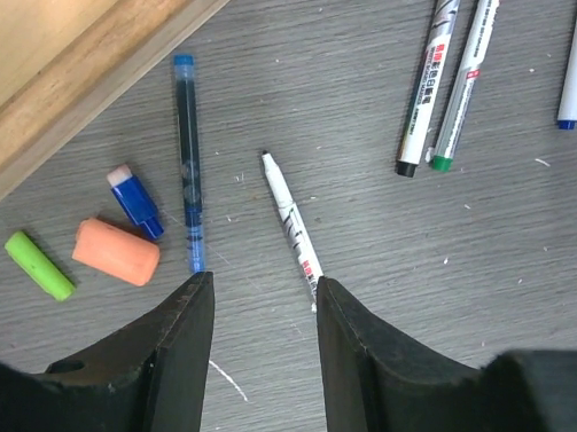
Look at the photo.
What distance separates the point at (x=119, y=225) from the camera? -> I'd estimate 9.3 inches.
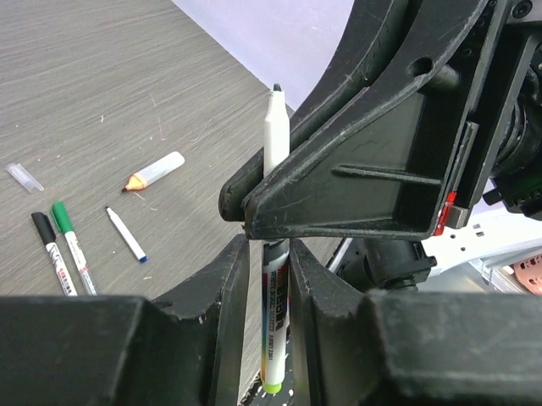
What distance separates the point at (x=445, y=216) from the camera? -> I'd estimate 5.5 inches.
